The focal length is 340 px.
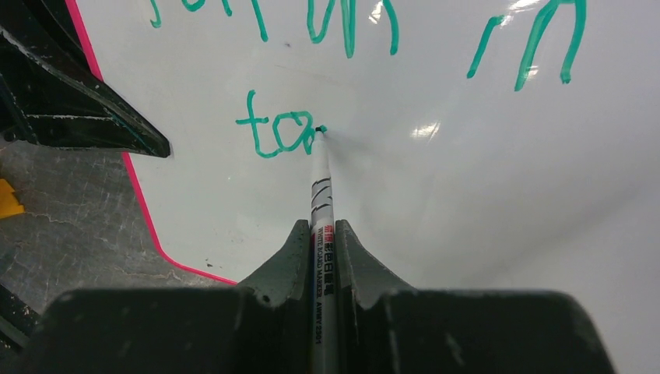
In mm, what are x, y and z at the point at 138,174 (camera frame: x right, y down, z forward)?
(-139, -11, 245)

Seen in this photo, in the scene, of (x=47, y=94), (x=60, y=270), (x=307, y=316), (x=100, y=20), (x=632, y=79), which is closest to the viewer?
(x=307, y=316)

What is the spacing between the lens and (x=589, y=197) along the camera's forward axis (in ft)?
0.550

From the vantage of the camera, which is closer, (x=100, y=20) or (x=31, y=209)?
(x=100, y=20)

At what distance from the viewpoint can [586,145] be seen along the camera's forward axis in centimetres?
15.2

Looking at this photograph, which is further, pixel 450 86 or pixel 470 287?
pixel 470 287

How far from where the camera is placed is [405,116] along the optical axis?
0.166 meters

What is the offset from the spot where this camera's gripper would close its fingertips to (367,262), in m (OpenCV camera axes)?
(0.012, 0.004, -0.054)

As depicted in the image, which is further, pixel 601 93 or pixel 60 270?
pixel 60 270

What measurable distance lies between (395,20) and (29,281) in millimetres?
416

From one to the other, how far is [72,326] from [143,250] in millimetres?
343

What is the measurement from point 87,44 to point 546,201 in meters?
0.265

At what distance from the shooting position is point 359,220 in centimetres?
21.7

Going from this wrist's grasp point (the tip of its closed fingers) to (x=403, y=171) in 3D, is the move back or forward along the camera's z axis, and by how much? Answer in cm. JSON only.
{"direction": "forward", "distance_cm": 3.6}

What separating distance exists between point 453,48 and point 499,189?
0.079 meters

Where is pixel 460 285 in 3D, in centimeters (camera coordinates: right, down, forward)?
(9.2, 6.7, 23.3)

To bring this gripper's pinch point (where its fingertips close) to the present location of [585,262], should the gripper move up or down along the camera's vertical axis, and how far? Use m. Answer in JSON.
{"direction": "down", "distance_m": 0.026}

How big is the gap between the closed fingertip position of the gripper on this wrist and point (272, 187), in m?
0.080

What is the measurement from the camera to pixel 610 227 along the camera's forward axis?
175 mm

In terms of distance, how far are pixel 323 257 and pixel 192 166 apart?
0.492 ft

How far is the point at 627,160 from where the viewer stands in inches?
5.97

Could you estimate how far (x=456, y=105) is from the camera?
0.514ft

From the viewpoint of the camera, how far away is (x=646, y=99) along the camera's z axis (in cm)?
13.6

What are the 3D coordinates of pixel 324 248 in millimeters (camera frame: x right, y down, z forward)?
(-1, 21, 116)

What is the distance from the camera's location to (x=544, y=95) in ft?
0.473

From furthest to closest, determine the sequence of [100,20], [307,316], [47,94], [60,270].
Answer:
[60,270] → [47,94] → [100,20] → [307,316]

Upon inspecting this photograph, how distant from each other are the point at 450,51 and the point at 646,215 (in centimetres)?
13.0
